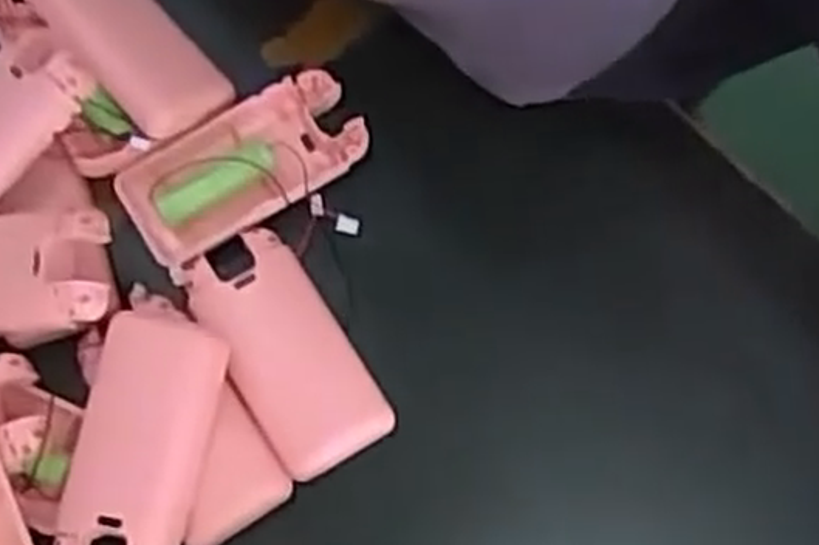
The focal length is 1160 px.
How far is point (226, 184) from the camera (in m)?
0.447
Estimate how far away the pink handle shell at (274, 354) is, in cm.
43.4
